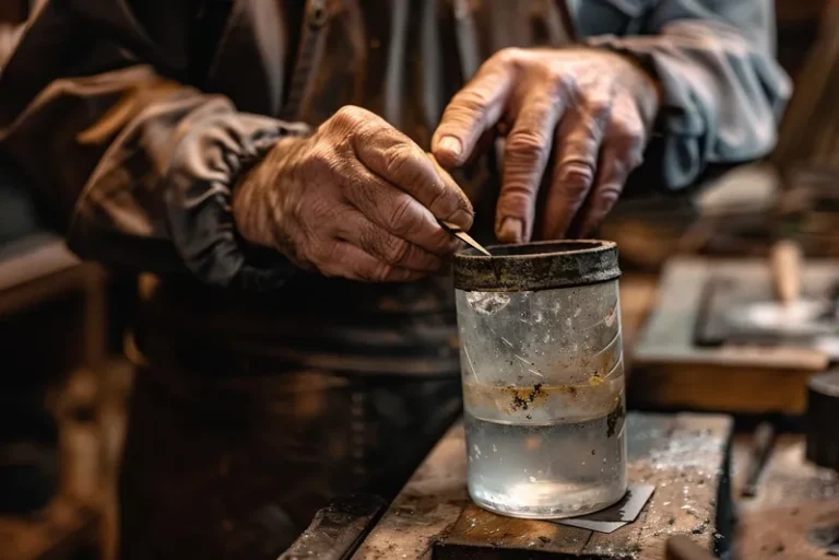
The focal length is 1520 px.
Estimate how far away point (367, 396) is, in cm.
103.3
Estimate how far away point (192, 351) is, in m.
1.076
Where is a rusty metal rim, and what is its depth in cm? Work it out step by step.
Pixel: (538, 266)
Edges: (455, 272), (616, 259)
Size in the image = √((616 − 455)² + (272 − 259)²) = 162 px
True size ≈ 8.5 cm
Distance = focal length × true size ÷ size in the image = 1520 × 8.5 ÷ 162 = 79.8 cm
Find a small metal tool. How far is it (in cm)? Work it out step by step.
Pixel: (758, 457)
Edges: (747, 497), (768, 422)
Size in the image = √((768 − 747)² + (497 − 422)²) = 78 px
True size ≈ 5.6 cm
Distance = focal length × true size ÷ size in the image = 1520 × 5.6 ÷ 78 = 109.1 cm
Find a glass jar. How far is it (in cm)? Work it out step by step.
Pixel: (542, 376)
Edges: (535, 243), (551, 516)
Size in the image = √((551 − 535)² + (516 − 243)²) = 273 px
True size ≈ 14.6 cm
Distance = focal length × true size ÷ size in the image = 1520 × 14.6 ÷ 273 = 81.3 cm
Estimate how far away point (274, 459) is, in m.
1.044
